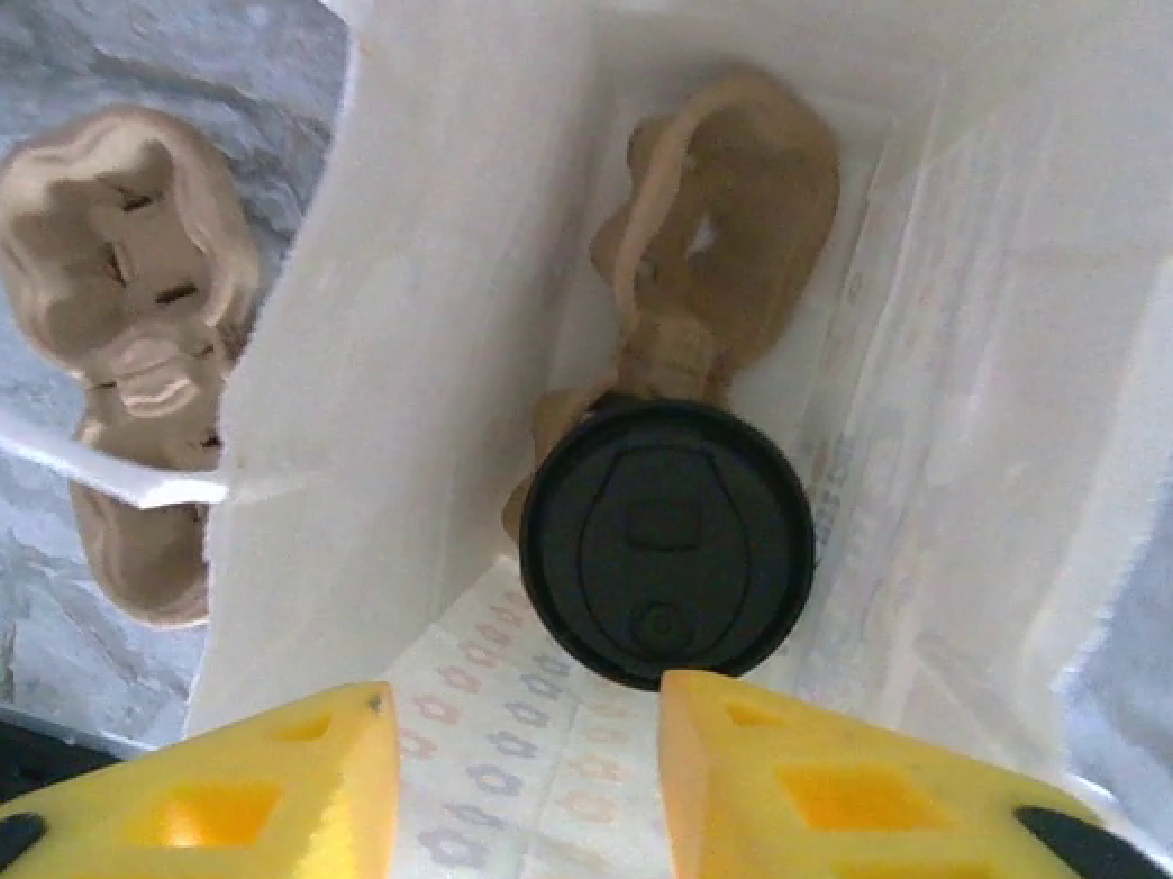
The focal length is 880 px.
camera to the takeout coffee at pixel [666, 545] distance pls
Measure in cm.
That's 25.5 centimeters.
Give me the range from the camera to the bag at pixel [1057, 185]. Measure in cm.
Looks like 15.2 centimeters.
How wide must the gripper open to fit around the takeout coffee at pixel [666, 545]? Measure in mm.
It measures about 85 millimeters.
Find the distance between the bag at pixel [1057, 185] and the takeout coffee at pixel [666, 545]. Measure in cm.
I get 14.1 centimeters.
